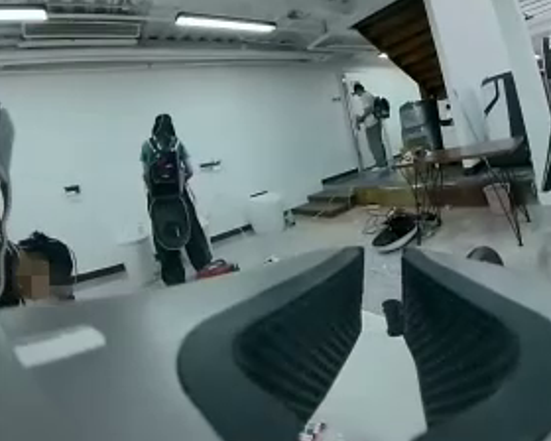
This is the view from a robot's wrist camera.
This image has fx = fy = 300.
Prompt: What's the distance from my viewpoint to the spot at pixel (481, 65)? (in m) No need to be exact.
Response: 2.86 m

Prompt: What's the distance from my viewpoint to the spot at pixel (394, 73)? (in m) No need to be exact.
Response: 5.45 m

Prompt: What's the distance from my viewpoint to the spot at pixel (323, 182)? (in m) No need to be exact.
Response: 5.53 m

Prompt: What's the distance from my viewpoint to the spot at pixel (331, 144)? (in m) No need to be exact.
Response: 5.53 m

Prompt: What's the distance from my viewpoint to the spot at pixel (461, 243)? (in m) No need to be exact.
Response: 2.21 m

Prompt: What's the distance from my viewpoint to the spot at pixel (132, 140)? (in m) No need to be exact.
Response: 4.14 m

